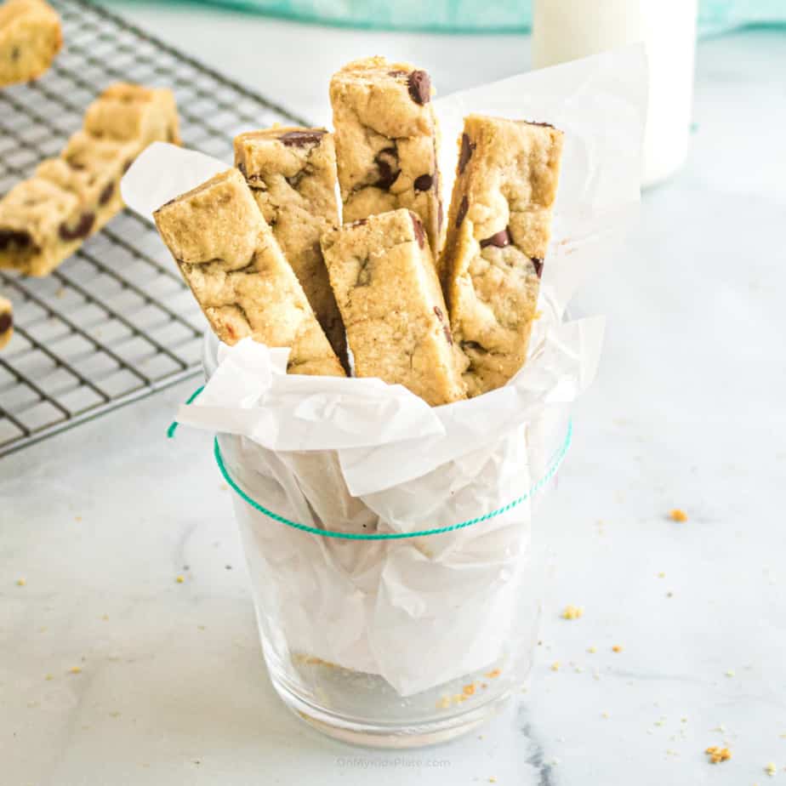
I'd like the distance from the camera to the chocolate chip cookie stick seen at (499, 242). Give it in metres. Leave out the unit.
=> 0.447
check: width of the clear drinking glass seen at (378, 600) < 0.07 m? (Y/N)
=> N
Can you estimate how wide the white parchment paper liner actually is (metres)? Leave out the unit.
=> 0.161
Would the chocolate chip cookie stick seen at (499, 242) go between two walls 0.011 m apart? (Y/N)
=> N
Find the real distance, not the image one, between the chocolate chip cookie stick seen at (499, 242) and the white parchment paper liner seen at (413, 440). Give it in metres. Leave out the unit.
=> 0.059
